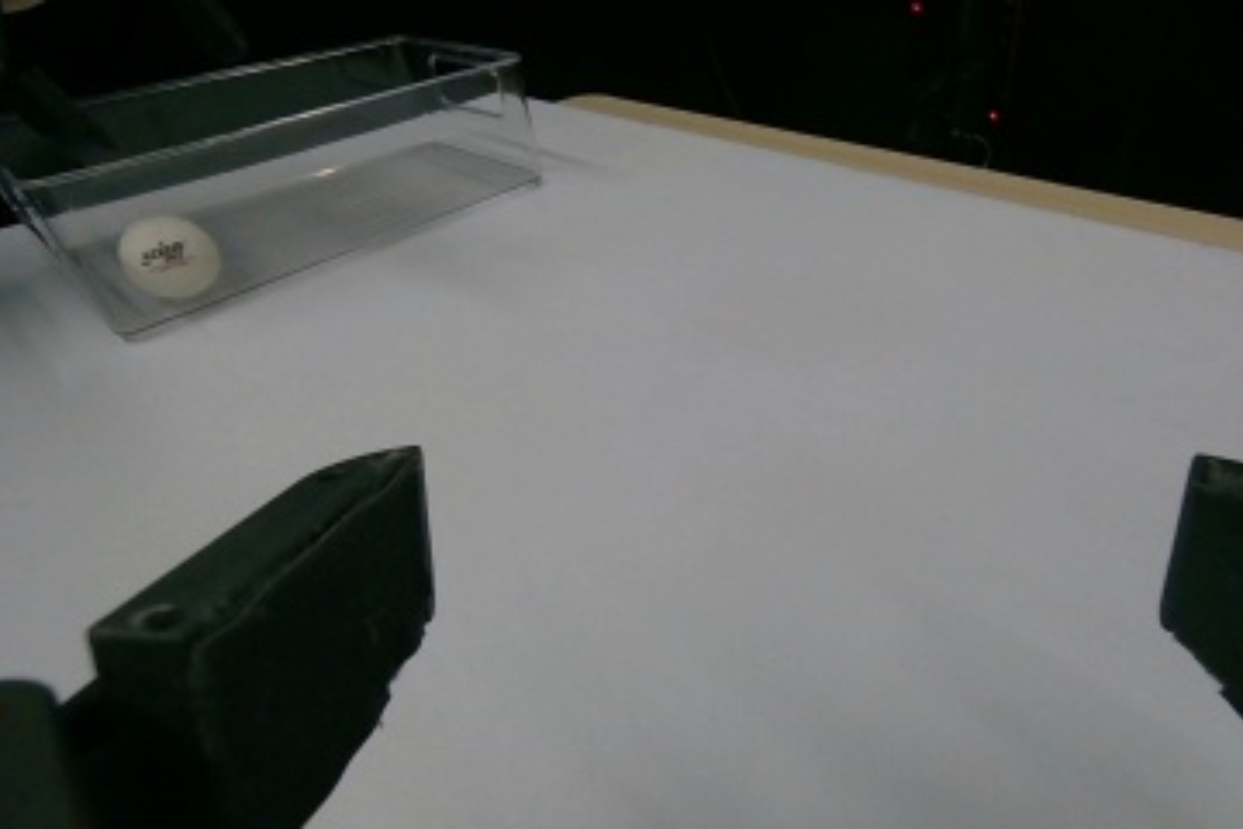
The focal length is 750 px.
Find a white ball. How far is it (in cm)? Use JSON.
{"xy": [170, 257], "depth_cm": 36.2}
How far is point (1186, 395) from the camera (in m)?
0.277
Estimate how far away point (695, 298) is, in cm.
36.1
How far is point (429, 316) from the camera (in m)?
0.365
